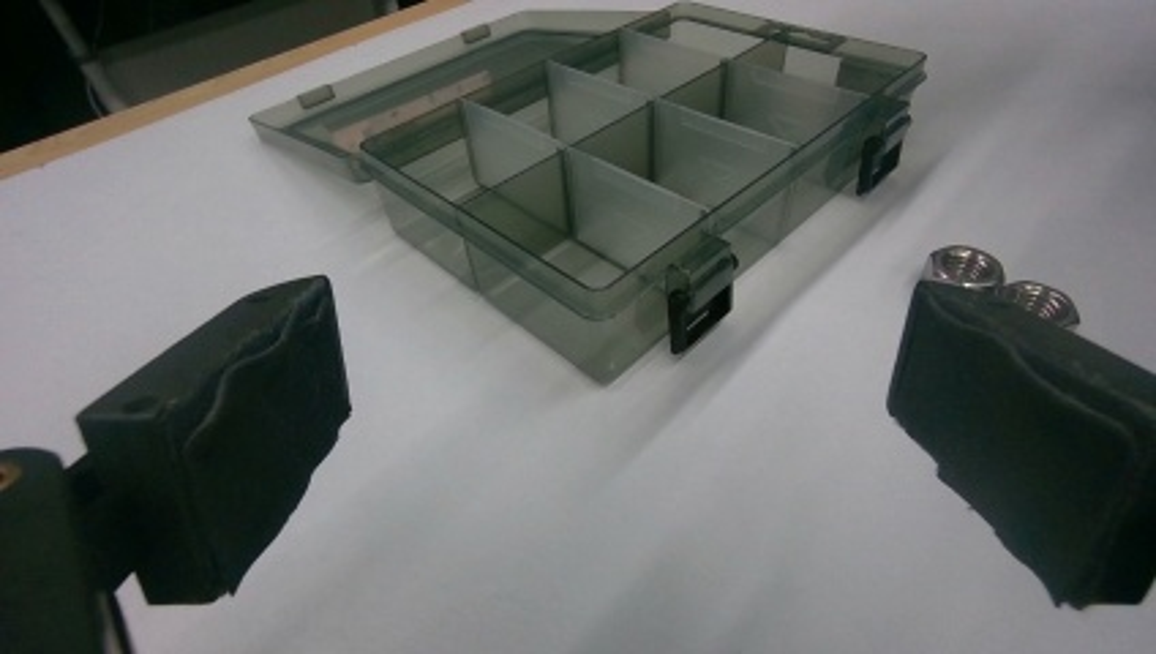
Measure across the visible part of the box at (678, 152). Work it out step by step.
Physical size ≈ 21.5 cm
Endpoints: (424, 250), (925, 57)
Apparent size = √((925 − 424)² + (250 − 57)²) = 537 px
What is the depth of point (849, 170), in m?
0.24
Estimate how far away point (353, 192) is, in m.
0.28
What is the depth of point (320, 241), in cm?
25.2
